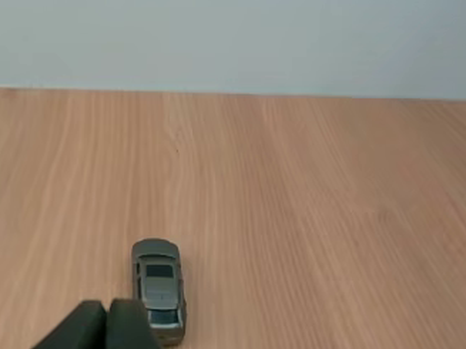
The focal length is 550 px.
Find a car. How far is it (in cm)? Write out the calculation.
Location: (158, 287)
Edge pixels: (133, 295), (182, 289)
Size in pixels = √((182 - 133)² + (295 - 289)²) = 49 px
True size ≈ 2.4 cm
Distance = focal length × true size / size in pixels = 550 × 2.4 / 49 = 26.9 cm
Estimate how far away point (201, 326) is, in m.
0.280
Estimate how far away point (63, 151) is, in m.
0.404
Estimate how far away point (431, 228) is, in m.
0.352
